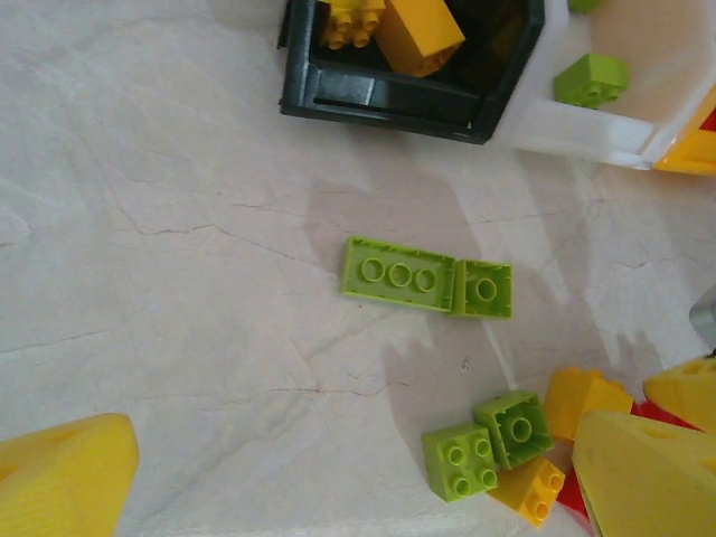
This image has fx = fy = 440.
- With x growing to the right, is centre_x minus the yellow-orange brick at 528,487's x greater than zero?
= no
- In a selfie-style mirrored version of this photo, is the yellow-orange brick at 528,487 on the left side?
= yes
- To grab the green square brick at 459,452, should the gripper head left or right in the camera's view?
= right
